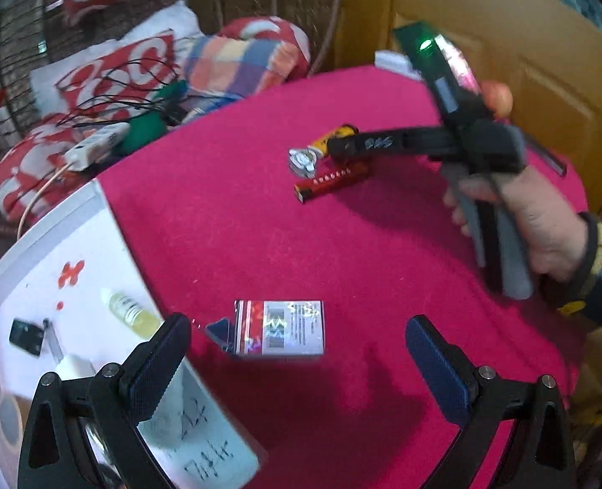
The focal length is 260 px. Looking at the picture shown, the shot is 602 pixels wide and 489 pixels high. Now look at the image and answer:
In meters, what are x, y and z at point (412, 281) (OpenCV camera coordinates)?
(0.086, 0.028, 0.184)

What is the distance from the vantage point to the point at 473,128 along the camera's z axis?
11.3 cm

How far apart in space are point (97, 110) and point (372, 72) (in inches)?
26.83

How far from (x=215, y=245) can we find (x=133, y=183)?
0.160 meters

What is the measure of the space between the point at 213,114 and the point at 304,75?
0.207 meters

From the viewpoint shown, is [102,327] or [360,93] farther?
[360,93]

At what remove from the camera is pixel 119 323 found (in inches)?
6.19

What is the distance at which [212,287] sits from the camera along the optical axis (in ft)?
0.597

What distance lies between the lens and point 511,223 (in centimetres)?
13.0

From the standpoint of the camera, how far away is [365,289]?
182mm

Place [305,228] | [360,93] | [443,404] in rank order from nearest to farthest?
[443,404] → [305,228] → [360,93]

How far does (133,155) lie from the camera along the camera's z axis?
0.294m

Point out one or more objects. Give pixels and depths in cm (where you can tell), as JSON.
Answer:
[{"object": "white tray", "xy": [45, 241]}, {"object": "little yellow-green bottle", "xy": [133, 310], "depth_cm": 14.6}, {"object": "small printed box", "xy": [280, 329], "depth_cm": 13.2}]

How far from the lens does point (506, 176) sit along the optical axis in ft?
0.359

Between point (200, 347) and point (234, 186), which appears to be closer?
point (200, 347)

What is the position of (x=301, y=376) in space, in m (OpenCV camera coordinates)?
(0.000, 0.081, 0.145)

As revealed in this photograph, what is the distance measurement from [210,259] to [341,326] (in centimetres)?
11.2

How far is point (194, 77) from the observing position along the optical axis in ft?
1.568
